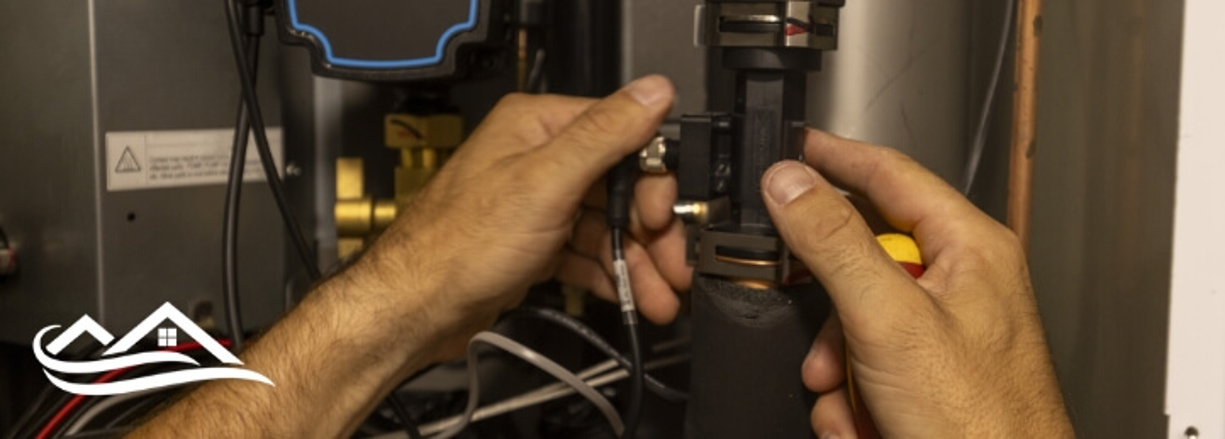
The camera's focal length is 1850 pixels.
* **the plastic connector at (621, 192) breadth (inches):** 0.5
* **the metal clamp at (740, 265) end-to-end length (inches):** 1.6
